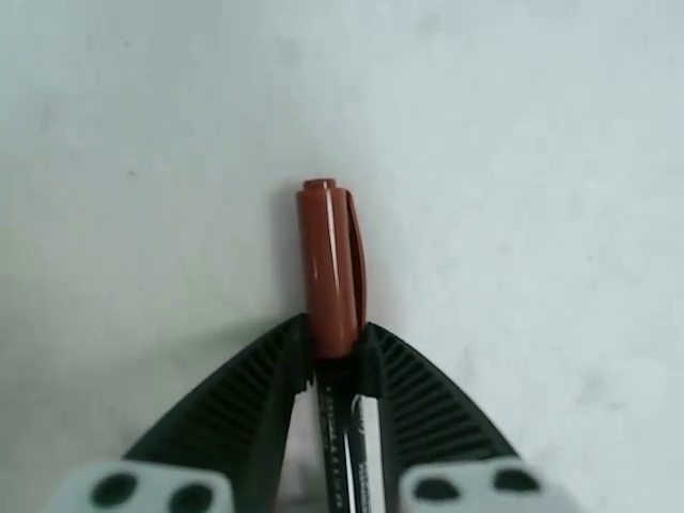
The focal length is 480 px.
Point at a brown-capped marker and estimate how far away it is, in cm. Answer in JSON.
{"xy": [332, 258], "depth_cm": 12.1}
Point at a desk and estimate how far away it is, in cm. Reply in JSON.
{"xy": [513, 160], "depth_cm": 14.5}
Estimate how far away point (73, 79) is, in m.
0.133
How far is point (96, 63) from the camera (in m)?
0.133
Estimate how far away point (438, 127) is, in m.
0.143
